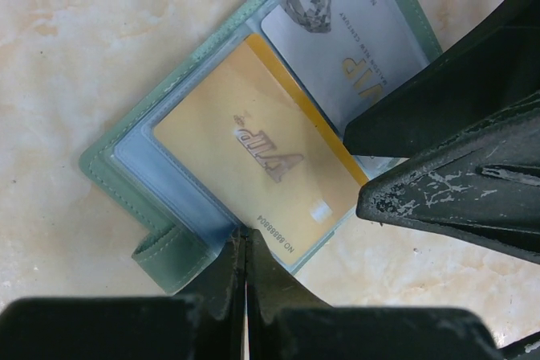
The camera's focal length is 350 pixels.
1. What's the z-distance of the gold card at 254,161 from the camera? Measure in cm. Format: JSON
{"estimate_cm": 14.0}
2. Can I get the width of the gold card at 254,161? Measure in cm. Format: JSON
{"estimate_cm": 5.5}
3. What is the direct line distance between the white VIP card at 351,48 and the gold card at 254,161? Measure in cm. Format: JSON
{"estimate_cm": 6.6}
